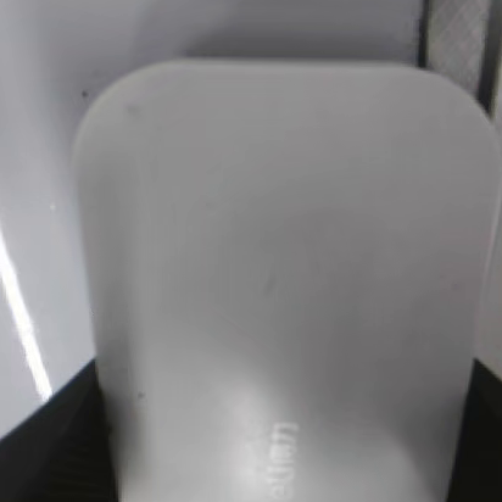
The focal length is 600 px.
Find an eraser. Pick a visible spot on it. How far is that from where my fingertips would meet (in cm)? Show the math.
Where the fingertips would meet: pixel (280, 387), depth ≈ 12.1 cm
Eraser: pixel (284, 260), depth ≈ 9.0 cm
Forward = object depth − fingertip depth = 9.0 − 12.1 = -3.1 cm
Right of the fingertips ≈ 0.1 cm
Down from the fingertips ≈ -2.6 cm
Total distance = √(forward² + right² + down²) = √((-3.1)² + 0.1² + (-2.6)²) = 4.0 cm
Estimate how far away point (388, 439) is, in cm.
10.1
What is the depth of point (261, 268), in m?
0.090
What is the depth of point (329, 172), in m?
0.085
